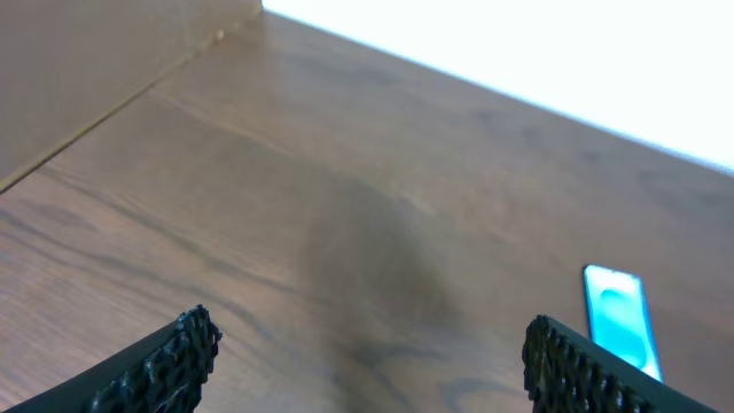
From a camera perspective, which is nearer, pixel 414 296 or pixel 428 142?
pixel 414 296

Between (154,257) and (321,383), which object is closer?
(321,383)

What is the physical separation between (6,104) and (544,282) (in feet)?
2.31

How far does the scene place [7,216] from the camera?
454 millimetres

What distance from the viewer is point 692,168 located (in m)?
0.65

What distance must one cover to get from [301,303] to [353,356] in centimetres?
8.5

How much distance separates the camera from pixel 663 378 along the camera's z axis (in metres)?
0.42

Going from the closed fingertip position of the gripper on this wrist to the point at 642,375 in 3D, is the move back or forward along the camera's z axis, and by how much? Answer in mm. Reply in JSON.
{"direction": "back", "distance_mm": 30}

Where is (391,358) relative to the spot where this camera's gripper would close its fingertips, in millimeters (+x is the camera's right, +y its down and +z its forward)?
(24, 132, 310)

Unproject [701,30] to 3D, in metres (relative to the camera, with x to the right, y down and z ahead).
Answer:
(0.479, -0.255, 0.535)

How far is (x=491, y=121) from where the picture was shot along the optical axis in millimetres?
665

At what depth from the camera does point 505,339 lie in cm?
43.2

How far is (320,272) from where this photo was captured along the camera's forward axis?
45.6cm

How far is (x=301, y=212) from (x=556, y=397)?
1.458ft

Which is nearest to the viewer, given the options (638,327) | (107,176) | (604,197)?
(638,327)

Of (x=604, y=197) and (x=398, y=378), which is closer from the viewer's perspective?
(x=398, y=378)

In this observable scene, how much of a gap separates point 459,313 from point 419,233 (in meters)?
0.12

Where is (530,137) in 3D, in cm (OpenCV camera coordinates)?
(28.0, -12.2, 65.0)

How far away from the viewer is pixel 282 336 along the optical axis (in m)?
0.41

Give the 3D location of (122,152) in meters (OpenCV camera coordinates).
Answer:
(-0.358, -0.079, 0.532)

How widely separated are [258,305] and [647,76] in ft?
2.25

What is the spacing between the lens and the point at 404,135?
2.026ft

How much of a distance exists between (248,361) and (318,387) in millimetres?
78

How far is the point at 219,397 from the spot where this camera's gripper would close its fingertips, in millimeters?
345

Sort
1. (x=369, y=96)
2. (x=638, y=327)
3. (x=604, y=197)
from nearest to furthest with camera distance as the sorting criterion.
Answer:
(x=638, y=327)
(x=604, y=197)
(x=369, y=96)

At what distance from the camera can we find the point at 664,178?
625 mm

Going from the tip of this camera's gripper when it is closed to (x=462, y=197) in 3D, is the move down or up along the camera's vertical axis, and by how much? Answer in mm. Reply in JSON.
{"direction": "up", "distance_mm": 47}
